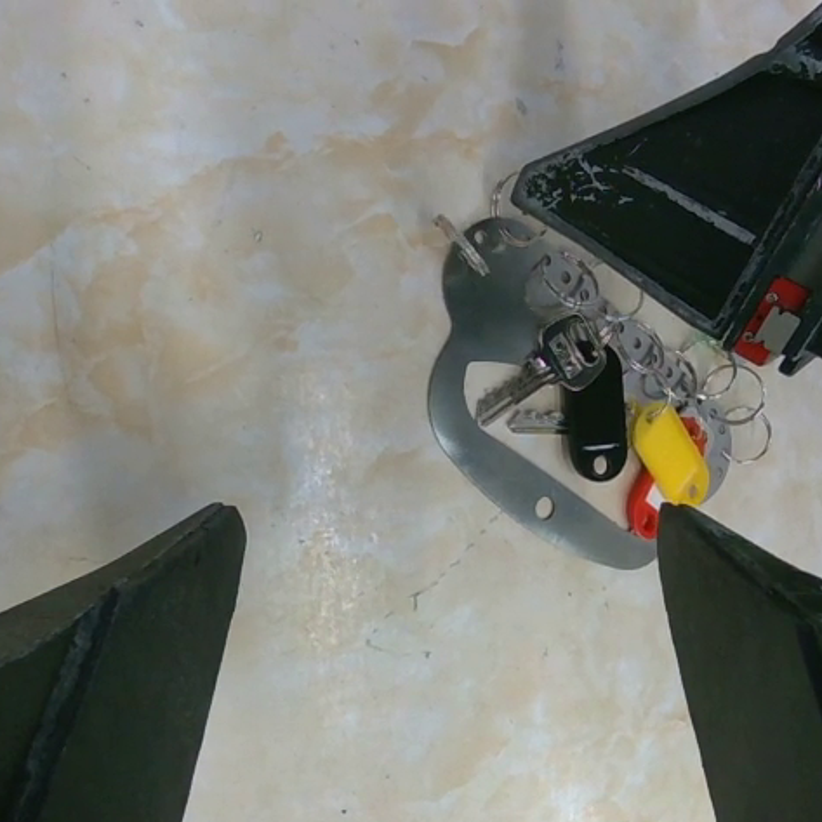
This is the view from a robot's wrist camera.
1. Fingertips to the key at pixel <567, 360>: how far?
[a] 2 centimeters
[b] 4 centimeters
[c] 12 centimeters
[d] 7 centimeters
[c] 12 centimeters
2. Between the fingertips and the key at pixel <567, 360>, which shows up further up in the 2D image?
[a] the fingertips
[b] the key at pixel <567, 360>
[b] the key at pixel <567, 360>
